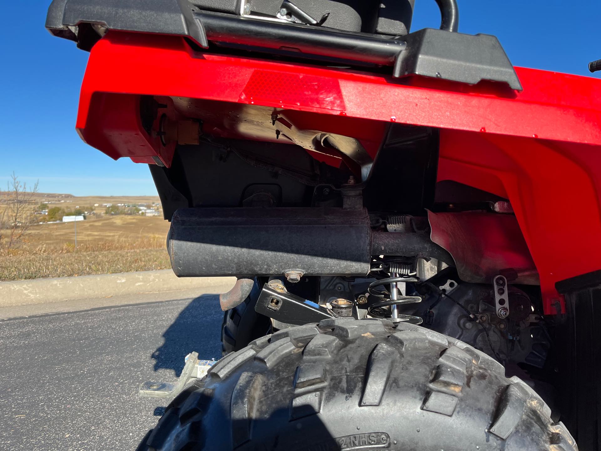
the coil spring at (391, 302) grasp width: 99 millimetres
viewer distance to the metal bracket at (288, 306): 1120 millimetres
